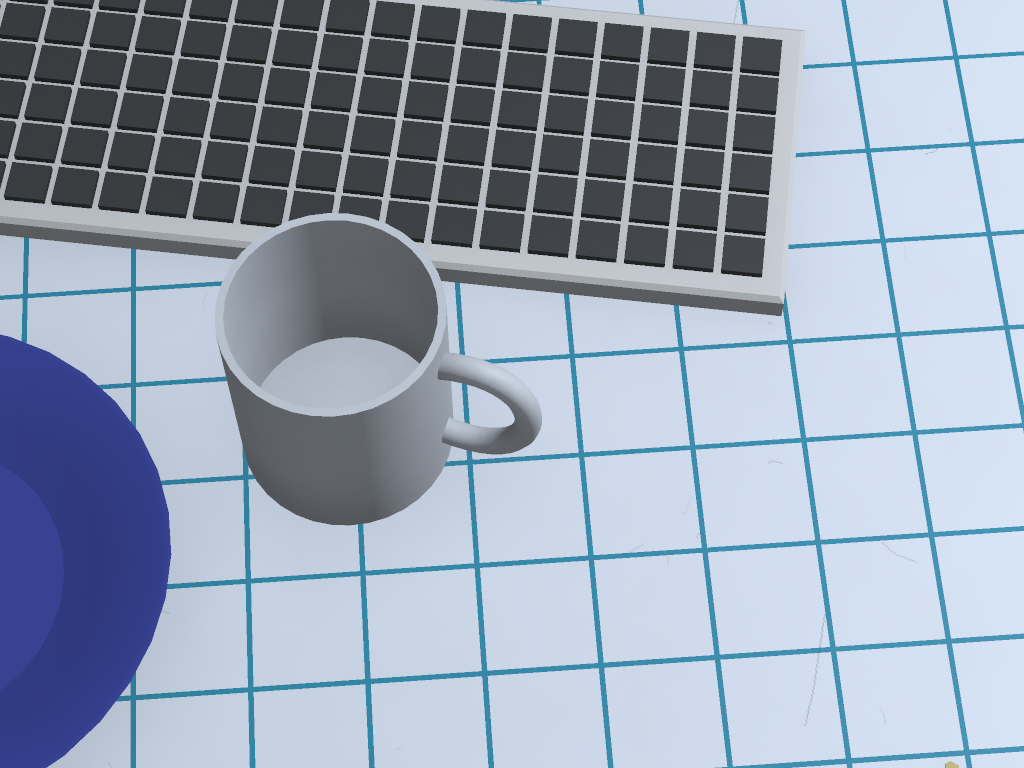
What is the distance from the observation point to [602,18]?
99.4cm

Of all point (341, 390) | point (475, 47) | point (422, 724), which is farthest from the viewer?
point (475, 47)

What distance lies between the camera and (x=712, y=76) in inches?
38.47

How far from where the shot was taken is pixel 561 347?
940mm

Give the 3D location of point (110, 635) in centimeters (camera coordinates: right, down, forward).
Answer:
(-14.5, 9.1, 87.0)

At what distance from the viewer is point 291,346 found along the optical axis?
92.9 cm

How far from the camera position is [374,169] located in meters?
0.958

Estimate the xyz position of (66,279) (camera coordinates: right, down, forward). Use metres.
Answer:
(-0.177, -0.041, 0.955)

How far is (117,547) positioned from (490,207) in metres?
0.200

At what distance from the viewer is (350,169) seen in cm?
95.8

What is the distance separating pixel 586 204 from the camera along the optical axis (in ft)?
3.116

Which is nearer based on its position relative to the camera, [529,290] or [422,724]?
[422,724]

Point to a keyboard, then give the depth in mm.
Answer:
(414,136), 965 mm

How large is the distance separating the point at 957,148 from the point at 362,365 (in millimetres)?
260

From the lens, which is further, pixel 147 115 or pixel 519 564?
pixel 147 115

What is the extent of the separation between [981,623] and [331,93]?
333 millimetres

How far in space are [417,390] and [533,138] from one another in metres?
0.167

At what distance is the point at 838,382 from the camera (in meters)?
0.933
